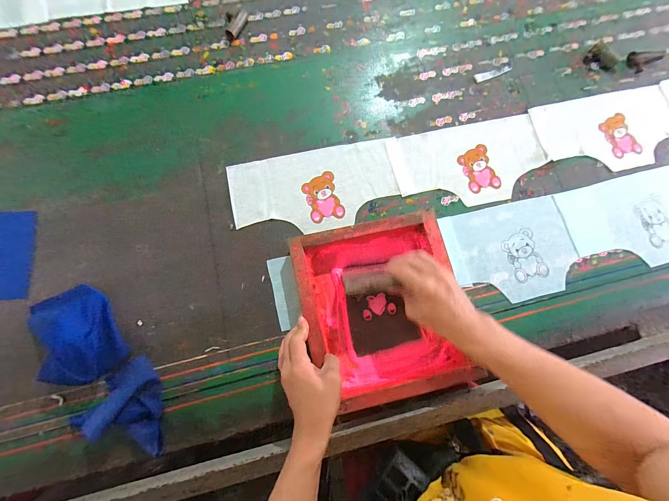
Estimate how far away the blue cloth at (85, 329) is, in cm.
42.8
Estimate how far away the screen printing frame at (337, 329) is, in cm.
45.0
